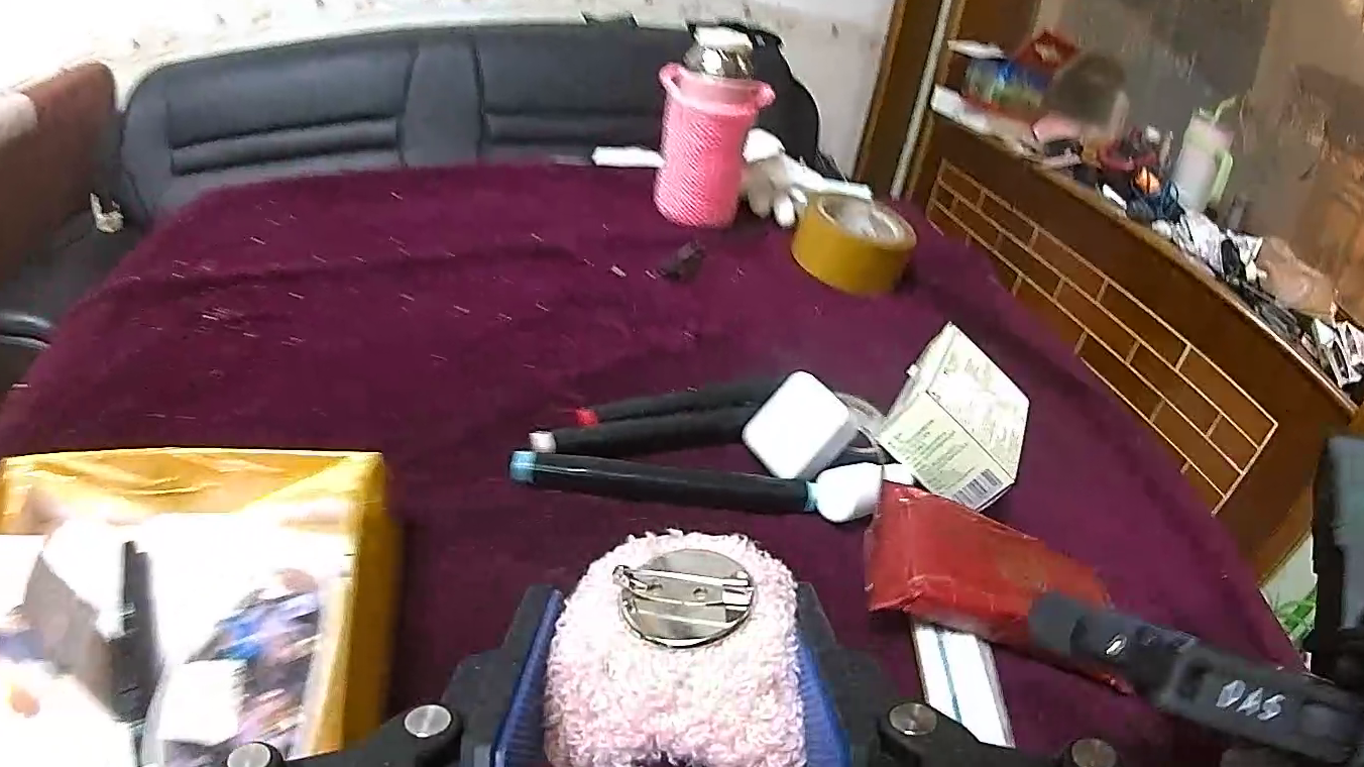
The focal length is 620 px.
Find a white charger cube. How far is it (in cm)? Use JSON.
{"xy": [804, 427], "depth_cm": 30.9}
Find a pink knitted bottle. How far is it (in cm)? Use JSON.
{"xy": [709, 117], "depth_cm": 49.3}
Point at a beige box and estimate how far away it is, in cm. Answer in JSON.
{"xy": [955, 427], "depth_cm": 29.6}
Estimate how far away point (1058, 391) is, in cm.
44.3
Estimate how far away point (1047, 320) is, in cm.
102.0
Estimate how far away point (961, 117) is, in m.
1.178
